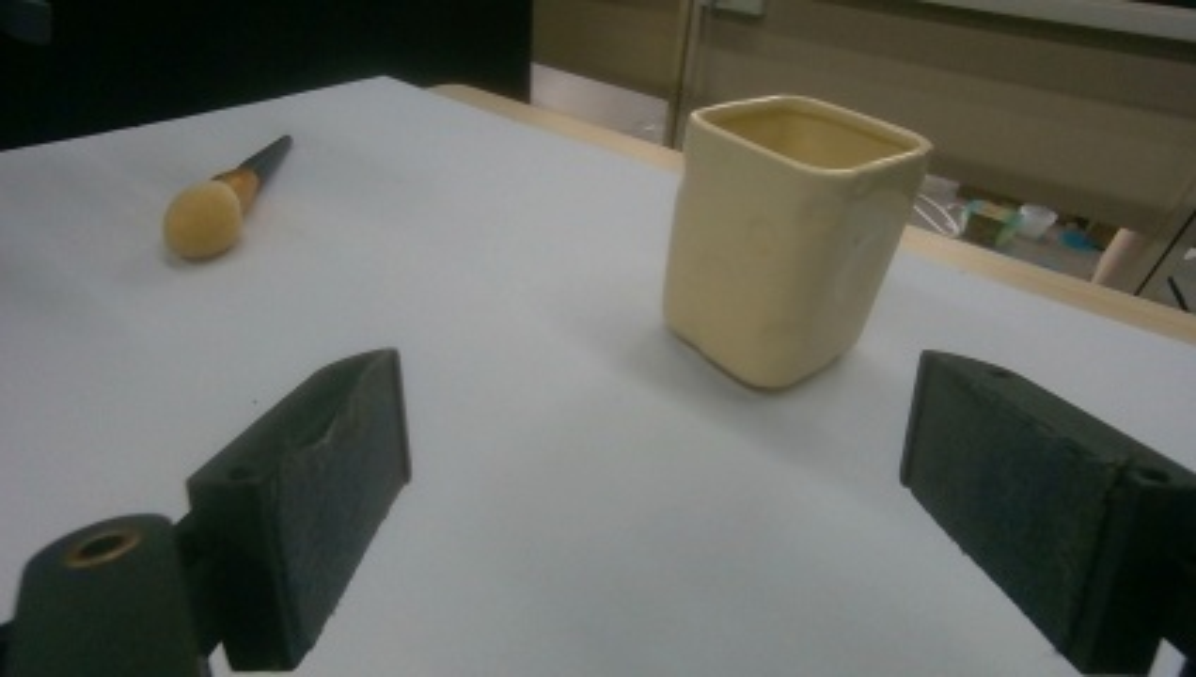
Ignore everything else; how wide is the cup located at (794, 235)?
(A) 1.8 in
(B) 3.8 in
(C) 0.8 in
B
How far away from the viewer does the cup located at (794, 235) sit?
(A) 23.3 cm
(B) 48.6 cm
A
